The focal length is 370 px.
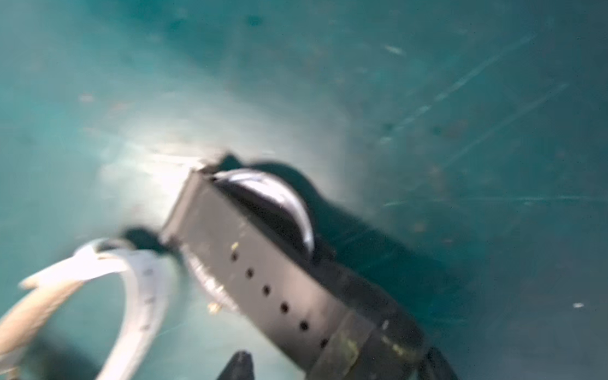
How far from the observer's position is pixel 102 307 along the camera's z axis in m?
0.132

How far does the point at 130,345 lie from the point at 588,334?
0.128 metres

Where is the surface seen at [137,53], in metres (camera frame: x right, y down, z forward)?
(-0.052, -0.040, 0.118)

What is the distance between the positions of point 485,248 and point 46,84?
0.484ft

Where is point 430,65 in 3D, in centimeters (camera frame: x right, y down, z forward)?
(3.5, -3.2, 9.9)

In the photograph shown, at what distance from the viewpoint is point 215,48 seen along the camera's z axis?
112 mm

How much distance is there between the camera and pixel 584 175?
9.3 cm

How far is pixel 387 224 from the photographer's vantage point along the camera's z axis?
0.106 meters

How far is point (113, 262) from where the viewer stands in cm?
11.3

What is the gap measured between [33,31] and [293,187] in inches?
3.96

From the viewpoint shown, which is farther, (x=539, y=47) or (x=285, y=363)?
(x=285, y=363)

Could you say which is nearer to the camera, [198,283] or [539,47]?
[539,47]

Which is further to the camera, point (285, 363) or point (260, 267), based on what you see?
point (285, 363)

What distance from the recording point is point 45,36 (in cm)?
12.5

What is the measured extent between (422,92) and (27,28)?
0.130 metres

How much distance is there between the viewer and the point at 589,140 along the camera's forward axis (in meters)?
0.092

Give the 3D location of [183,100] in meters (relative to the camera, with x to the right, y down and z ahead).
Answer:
(-0.037, -0.026, 0.116)

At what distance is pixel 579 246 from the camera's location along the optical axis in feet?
0.313

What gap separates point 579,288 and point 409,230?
4.7cm

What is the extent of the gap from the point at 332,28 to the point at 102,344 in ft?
0.408

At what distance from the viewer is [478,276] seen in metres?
0.102
